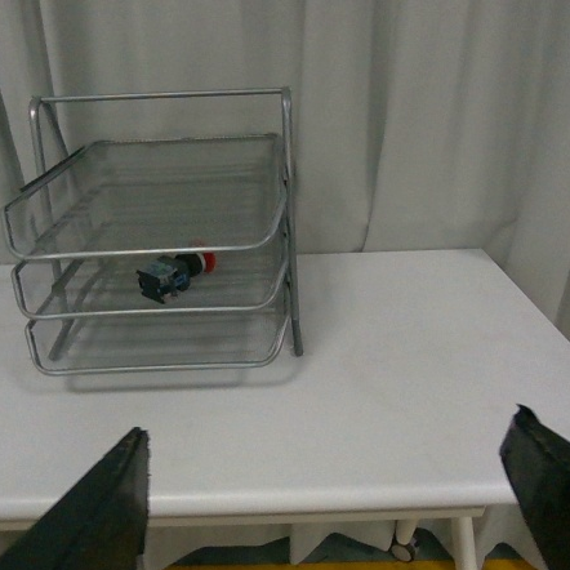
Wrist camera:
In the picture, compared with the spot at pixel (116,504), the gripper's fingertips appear higher.
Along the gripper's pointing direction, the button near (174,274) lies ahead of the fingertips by 37.6 centimeters.
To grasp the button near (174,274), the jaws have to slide left.
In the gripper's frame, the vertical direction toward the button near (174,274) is down.
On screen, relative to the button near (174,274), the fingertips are lower.
